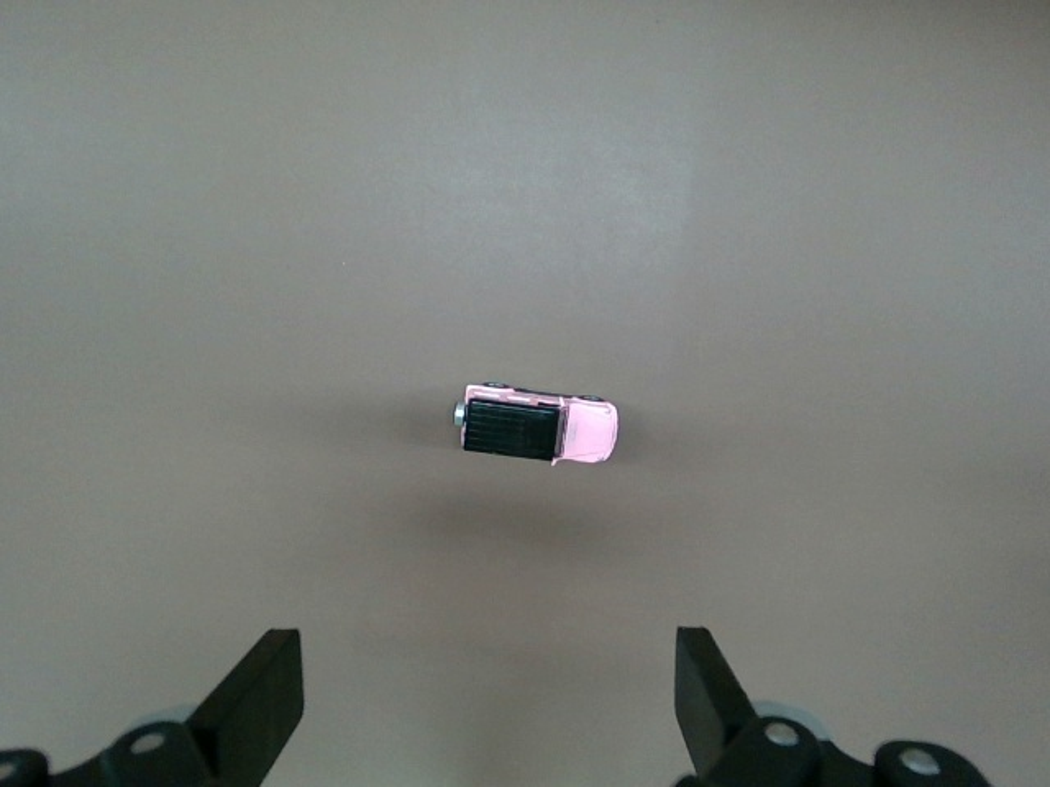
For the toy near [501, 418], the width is 5.2 cm.
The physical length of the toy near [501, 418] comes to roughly 12.7 cm.
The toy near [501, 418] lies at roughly 48.1 cm from the camera.
